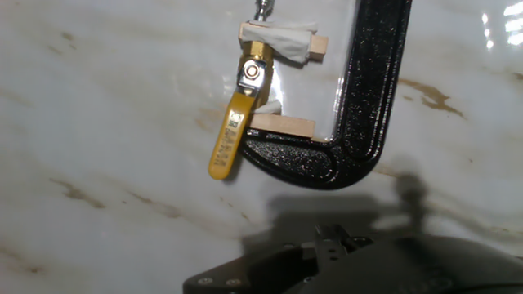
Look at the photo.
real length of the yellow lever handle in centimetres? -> Roughly 6.9 cm.
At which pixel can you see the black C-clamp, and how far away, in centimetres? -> x=372, y=98, 32.5 cm
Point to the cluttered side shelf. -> I don't see any cluttered side shelf in this image.
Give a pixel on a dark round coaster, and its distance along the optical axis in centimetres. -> I can't tell, because I don't see any dark round coaster.
